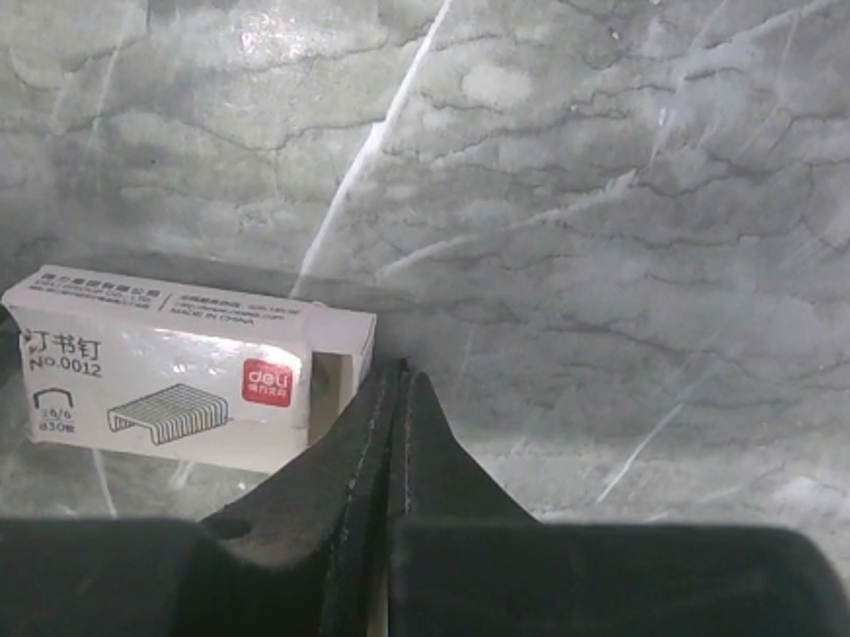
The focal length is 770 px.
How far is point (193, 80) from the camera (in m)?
0.119
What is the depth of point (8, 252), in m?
0.140
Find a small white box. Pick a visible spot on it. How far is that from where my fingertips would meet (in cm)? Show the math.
Where the fingertips would meet: pixel (400, 387), depth ≈ 14.9 cm
Small white box: pixel (160, 369), depth ≈ 13.3 cm
Ahead = object depth - fingertip depth = 13.3 - 14.9 = -1.6 cm
Right of the fingertips ≈ -4.1 cm
Down from the fingertips ≈ -0.5 cm
Distance = √(ahead² + right² + down²) = √((-1.6)² + (-4.1)² + (-0.5)²) = 4.4 cm
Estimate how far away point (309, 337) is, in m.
0.132
